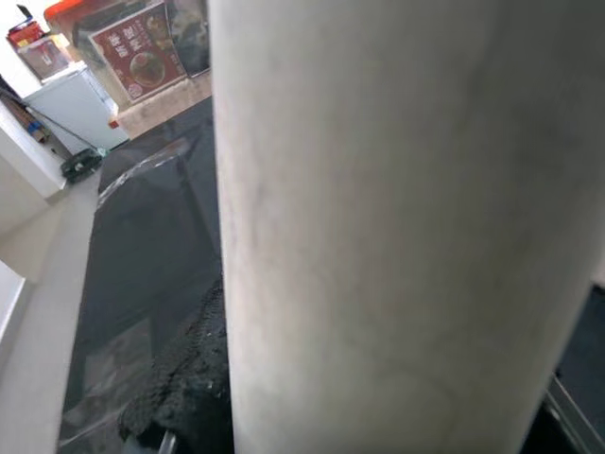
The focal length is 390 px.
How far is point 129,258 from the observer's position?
0.41 metres

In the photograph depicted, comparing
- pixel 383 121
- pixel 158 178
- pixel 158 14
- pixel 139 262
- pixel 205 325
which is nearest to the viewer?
pixel 383 121

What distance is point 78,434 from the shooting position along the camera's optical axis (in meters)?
0.25

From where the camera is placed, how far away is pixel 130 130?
108.1cm

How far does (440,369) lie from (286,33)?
2.04 inches

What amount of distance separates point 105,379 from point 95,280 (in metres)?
0.15

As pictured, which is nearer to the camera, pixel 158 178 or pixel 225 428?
pixel 225 428

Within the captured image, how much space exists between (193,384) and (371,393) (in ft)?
0.10

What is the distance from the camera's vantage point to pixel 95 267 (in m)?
0.42

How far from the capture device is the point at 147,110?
1.07m

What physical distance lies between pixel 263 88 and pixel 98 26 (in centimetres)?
117.2

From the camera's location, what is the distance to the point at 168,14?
3.291ft

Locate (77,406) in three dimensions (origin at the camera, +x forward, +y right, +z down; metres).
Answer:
(0.273, -0.163, 0.128)

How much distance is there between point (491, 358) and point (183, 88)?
3.814ft

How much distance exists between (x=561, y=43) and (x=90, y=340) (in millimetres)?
374

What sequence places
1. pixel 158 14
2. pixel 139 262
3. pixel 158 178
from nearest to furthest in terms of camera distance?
pixel 139 262
pixel 158 178
pixel 158 14

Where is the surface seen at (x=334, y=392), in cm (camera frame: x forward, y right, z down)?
(6.1, 0.4, 2.6)

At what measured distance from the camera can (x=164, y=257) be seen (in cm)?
37.8

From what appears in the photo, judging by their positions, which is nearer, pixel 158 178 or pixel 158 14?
pixel 158 178

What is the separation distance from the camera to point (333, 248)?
0.05 metres

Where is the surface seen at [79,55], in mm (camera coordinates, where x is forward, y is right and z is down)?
(1026, -606, -456)

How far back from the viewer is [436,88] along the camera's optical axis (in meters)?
0.05

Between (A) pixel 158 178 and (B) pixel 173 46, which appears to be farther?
(B) pixel 173 46
